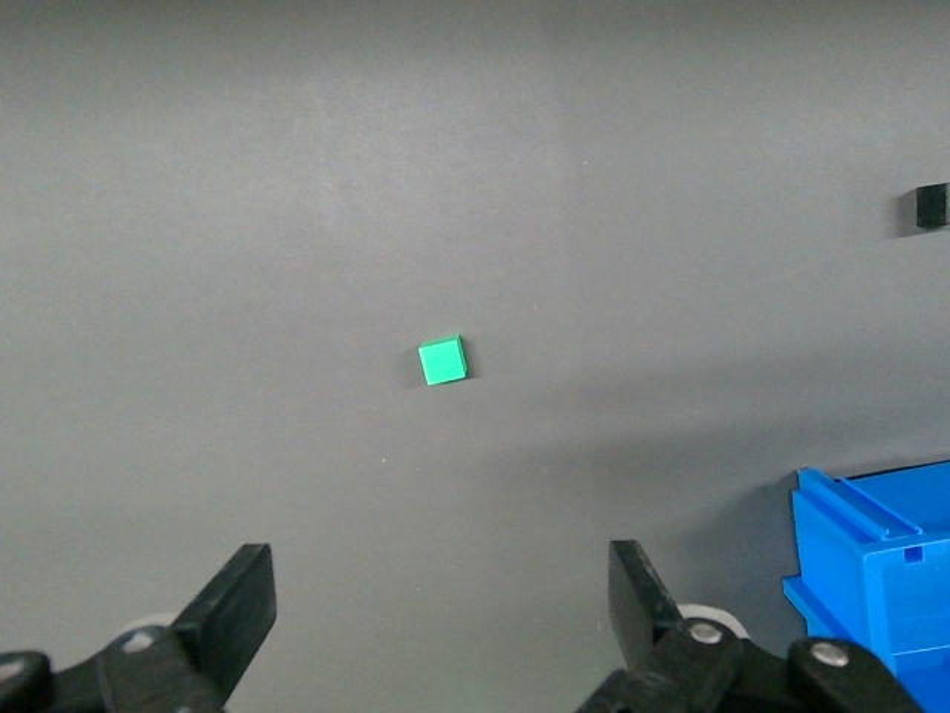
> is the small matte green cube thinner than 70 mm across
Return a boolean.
true
